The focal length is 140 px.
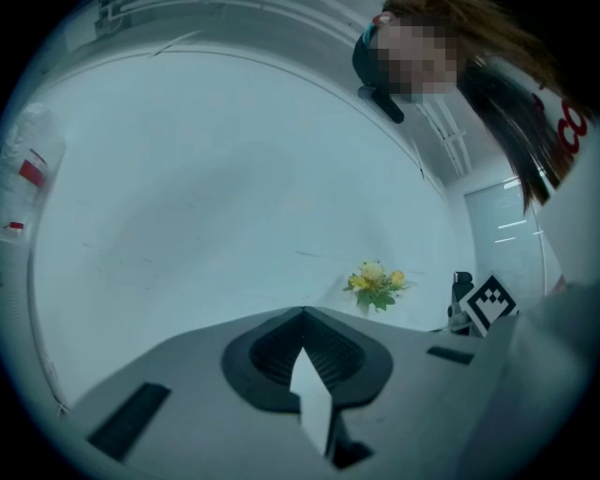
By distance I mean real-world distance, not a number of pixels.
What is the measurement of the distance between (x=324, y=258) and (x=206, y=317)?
35.8 cm

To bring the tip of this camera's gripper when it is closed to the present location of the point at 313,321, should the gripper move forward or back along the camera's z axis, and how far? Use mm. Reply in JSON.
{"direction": "back", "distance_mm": 26}

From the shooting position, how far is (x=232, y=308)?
30.1cm

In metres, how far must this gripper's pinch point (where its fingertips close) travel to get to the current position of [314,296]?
0.311

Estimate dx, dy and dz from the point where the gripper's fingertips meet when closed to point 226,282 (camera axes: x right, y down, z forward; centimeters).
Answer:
(-18.6, 5.1, 19.6)

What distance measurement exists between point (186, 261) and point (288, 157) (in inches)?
16.64

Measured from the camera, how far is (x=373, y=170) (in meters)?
0.647

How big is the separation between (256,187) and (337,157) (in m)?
0.380

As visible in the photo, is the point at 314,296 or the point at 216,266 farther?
the point at 314,296

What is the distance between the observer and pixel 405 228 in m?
0.698

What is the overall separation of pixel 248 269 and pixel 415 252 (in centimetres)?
91.4

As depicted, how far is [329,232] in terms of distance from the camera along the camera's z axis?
17.86 inches

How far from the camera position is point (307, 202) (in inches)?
17.10

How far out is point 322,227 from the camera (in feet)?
1.463

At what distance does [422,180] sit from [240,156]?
1.541 m

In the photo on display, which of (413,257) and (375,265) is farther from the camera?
(413,257)

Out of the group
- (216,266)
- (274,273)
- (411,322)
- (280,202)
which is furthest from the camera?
(411,322)

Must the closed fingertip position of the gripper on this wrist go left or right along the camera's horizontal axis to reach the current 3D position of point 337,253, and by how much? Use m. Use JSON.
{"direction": "right", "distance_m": 0.109}

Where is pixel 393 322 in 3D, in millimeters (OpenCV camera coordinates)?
(433, 393, 542)

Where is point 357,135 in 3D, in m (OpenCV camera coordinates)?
(0.313, -0.579, 0.655)

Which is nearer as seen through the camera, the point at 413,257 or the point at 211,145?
the point at 211,145

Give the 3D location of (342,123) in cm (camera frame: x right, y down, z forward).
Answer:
(22.1, -62.4, 61.9)

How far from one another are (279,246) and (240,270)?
119 millimetres

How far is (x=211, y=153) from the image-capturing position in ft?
1.069

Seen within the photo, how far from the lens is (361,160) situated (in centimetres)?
61.1

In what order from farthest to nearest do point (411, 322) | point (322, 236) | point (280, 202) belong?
point (411, 322) → point (322, 236) → point (280, 202)

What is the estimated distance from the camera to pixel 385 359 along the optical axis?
0.141 feet
